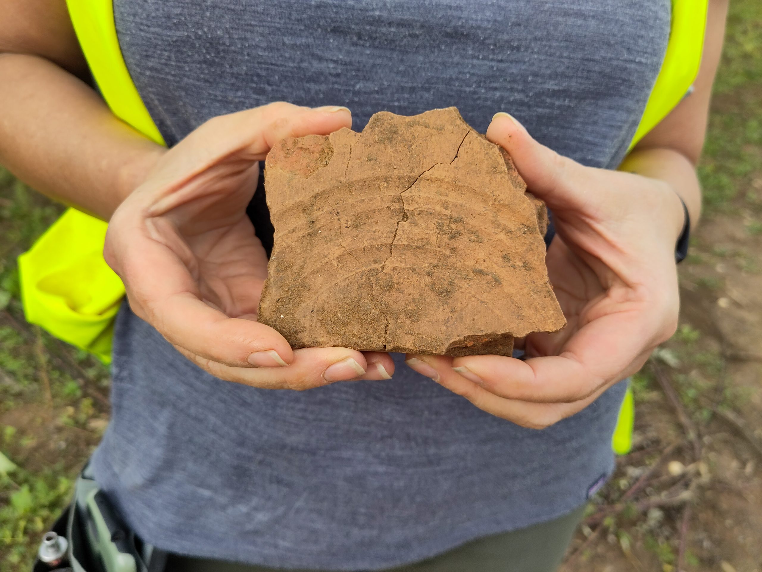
[request] Camera-wise, the surface at (66, 121) or the clay tile fragment near (405, 240), which is closer?
[reply] the clay tile fragment near (405, 240)
[request] Could you work out the distance between the surface at (135, 429) and the clay tile fragment near (405, 240)?
[reply] 204 millimetres
[request] Estimate depth: the surface at (135, 429).
[reply] 470 millimetres
[request] From the camera's point of view, is the surface at (469, 191) more than 190 millimetres away?
[reply] yes
[request] Please compute the straight-line distance between the surface at (236, 57) and the surface at (469, 191).
[reply] 131 millimetres
[request] If I'm looking through this camera, how far away is the surface at (236, 57)?
[reply] 400 millimetres
